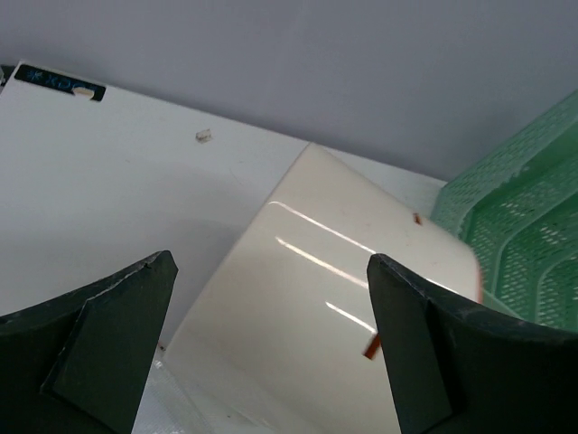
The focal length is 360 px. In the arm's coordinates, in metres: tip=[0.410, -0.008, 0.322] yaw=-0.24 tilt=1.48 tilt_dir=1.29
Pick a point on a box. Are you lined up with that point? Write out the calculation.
Box: at (334, 298)
Going straight down, the gripper lands at: (217, 323)
Error right in the picture ≈ 0.064 m
Error up in the picture ≈ 0.013 m
Picture right, in the arm's axes = (cos(yaw), sin(yaw)) = (cos(-0.24), sin(-0.24)) = (0.971, -0.238)
Picture up, in the arm's axes = (-sin(yaw), cos(yaw)) = (0.238, 0.971)
Move = error right × picture right + error up × picture up = 0.064 × (0.971, -0.238) + 0.013 × (0.238, 0.971) = (0.065, -0.003) m
New position = tip + move = (0.410, -0.008) + (0.065, -0.003) = (0.475, -0.011) m
Length of the move = √(0.065² + (-0.003)²) = 0.065 m
Lined up (within 0.02 m)? 0.065 ≥ 0.02, so no
